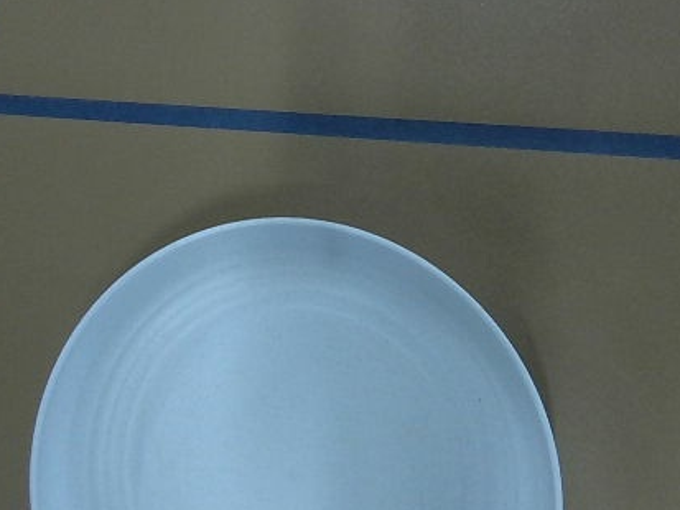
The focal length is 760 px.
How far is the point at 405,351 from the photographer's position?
1.114 feet

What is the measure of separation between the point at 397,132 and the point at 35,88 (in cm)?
18.4

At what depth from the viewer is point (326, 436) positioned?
0.349m

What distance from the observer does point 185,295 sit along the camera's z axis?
0.350 m

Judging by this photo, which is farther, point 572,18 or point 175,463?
point 175,463

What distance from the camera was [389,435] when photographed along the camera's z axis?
34.3cm

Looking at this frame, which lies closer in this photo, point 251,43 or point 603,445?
point 603,445

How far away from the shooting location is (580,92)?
1.082 ft

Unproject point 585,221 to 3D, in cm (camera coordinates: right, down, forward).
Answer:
(10.7, -1.5, 33.0)

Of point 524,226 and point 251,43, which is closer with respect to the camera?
point 524,226

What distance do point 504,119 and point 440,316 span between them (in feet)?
0.304

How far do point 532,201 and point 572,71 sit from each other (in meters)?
0.060

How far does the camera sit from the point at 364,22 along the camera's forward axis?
34.8cm

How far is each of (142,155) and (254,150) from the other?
0.056 meters

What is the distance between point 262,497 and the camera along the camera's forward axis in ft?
1.159

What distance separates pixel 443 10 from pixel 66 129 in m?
0.192

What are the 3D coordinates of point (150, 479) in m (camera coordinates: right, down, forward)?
(-0.088, 0.105, 0.360)

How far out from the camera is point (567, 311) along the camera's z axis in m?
0.332

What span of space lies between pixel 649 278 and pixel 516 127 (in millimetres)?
87

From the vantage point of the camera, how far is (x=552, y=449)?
0.305 meters

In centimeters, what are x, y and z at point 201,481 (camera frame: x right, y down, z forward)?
(-6.4, 10.5, 35.8)
